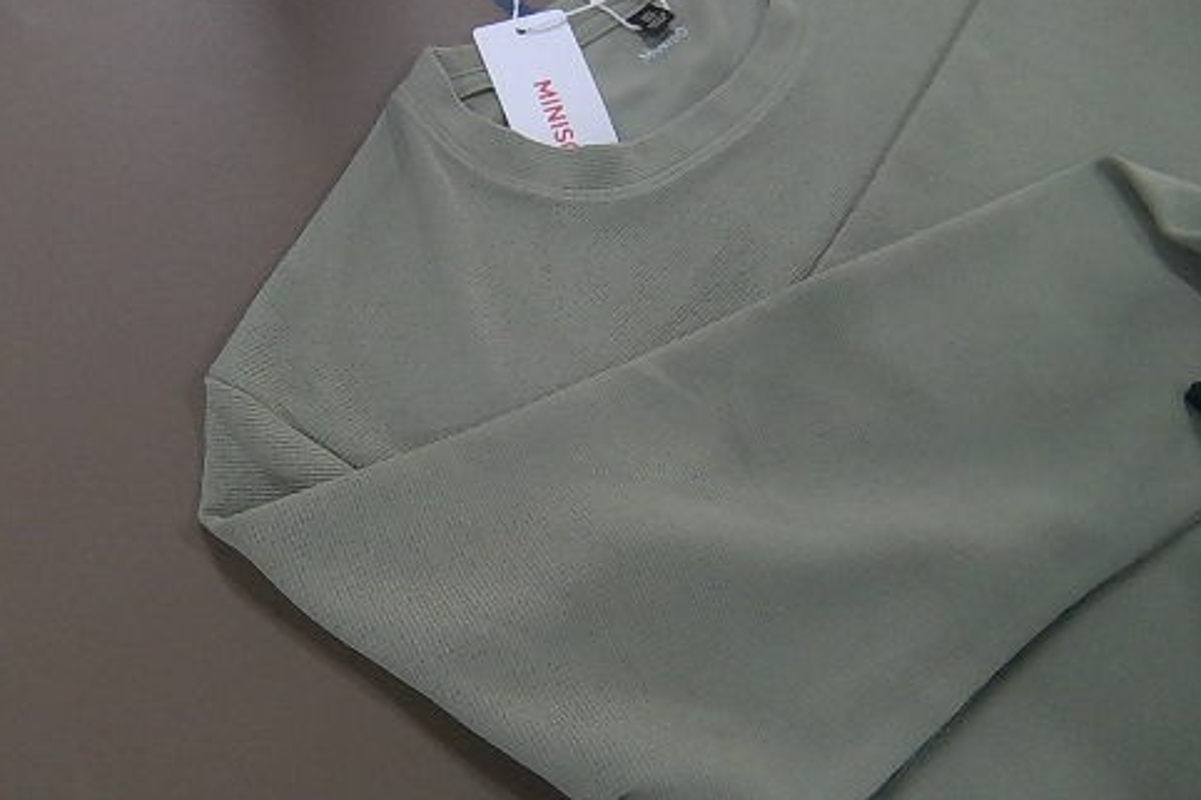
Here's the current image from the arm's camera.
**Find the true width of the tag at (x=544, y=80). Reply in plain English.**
The tag at (x=544, y=80) has a width of 4.0 centimetres.

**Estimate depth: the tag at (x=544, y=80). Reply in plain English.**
In this image, the depth of the tag at (x=544, y=80) is roughly 47.4 centimetres.

